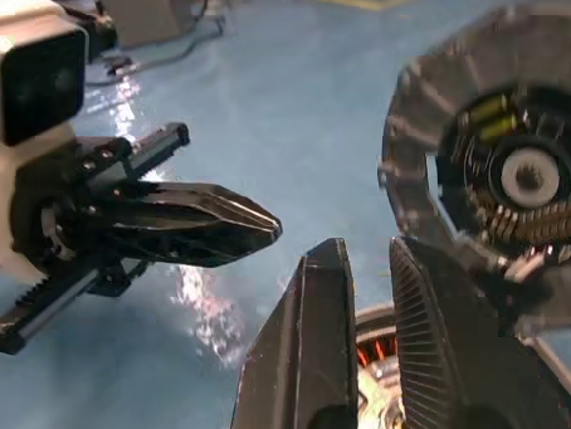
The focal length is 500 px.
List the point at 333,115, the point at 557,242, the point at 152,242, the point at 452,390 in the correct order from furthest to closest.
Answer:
the point at 333,115
the point at 152,242
the point at 557,242
the point at 452,390

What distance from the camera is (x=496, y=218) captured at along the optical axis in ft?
0.441

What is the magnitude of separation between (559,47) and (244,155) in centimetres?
28.8

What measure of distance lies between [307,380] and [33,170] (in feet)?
0.557

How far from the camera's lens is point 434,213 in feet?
0.466

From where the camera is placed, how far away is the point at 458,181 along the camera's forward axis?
5.43 inches

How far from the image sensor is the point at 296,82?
487 mm

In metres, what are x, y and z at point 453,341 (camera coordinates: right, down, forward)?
(0.023, 0.017, 0.067)

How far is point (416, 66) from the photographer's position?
0.433ft

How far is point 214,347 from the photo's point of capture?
0.725 feet

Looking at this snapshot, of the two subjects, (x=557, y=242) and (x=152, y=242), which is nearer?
(x=557, y=242)

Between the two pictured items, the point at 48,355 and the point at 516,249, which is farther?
the point at 48,355

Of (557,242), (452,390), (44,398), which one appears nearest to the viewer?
(452,390)

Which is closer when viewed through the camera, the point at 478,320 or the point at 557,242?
the point at 478,320

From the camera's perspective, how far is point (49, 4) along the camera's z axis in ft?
0.602

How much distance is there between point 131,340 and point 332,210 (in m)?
0.125

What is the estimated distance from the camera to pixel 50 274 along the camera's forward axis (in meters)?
0.205

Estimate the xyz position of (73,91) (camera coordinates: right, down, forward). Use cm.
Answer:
(-8.3, -4.8, 19.6)

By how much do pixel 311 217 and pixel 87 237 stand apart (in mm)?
125

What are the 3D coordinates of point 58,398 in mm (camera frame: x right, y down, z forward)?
(-98, 80, 221)

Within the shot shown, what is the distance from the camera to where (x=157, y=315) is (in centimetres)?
24.8

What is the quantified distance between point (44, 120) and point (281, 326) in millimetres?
157

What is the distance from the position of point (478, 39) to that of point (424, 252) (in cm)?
6.3
